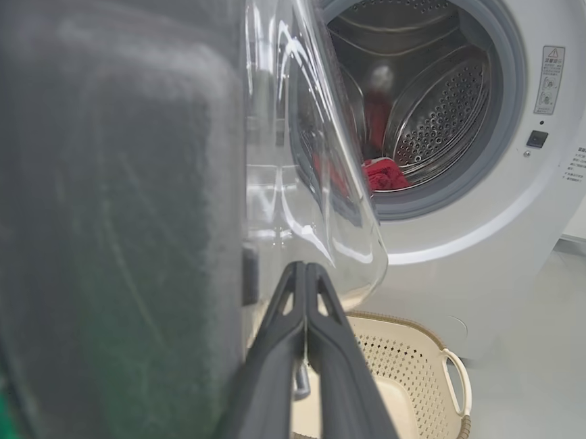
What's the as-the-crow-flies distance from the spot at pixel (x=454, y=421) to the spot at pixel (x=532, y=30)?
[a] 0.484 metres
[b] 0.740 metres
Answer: a
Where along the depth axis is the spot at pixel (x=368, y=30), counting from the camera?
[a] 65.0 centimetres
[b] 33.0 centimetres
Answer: a
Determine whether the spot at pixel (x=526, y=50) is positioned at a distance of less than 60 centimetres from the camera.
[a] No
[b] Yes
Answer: b
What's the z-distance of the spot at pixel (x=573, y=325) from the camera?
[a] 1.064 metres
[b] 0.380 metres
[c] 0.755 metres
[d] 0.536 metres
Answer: c
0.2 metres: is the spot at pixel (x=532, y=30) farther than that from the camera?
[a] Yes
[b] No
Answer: a
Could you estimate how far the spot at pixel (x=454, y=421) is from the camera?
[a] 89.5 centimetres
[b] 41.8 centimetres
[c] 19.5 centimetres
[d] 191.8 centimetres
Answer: b
